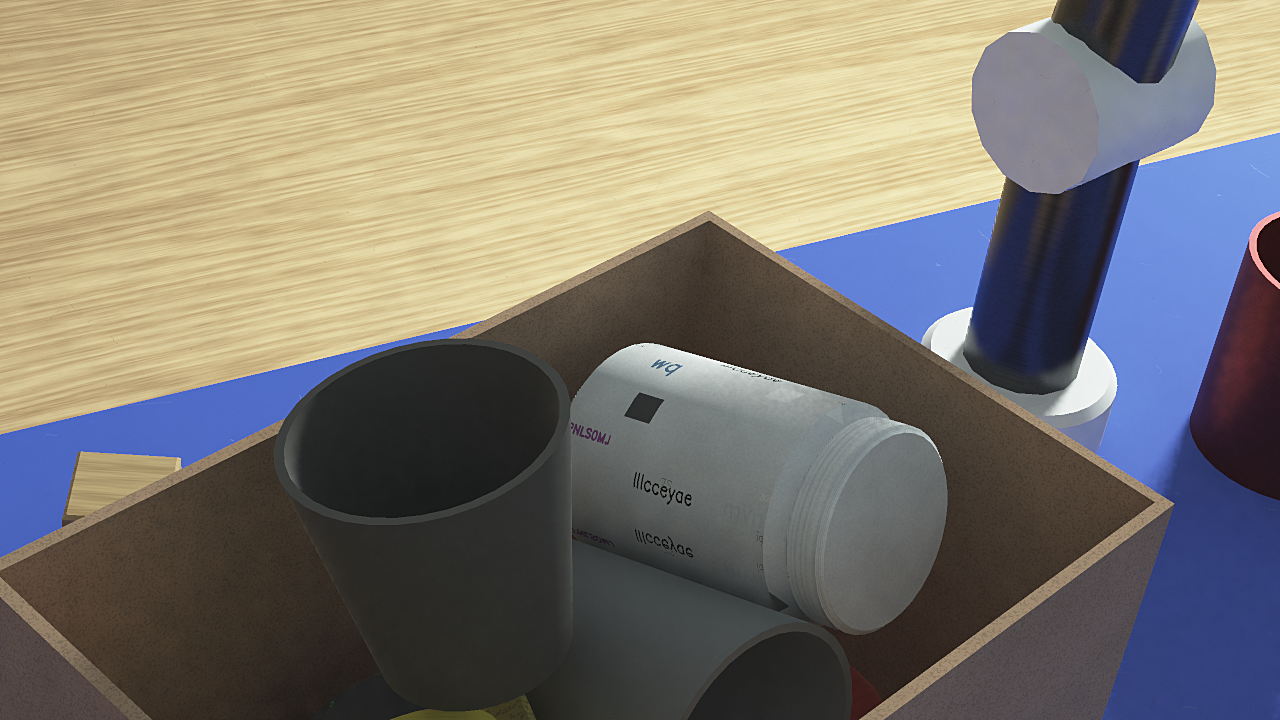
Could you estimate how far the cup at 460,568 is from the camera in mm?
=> 634 millimeters
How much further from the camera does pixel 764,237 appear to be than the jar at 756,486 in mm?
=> 1917 millimeters
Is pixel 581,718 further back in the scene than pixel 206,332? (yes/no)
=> no
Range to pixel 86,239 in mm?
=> 2474 millimeters
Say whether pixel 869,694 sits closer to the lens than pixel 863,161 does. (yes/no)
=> yes
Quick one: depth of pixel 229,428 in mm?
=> 961 millimeters
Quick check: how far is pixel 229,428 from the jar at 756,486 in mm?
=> 325 millimeters
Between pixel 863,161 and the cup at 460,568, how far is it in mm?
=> 2191 millimeters
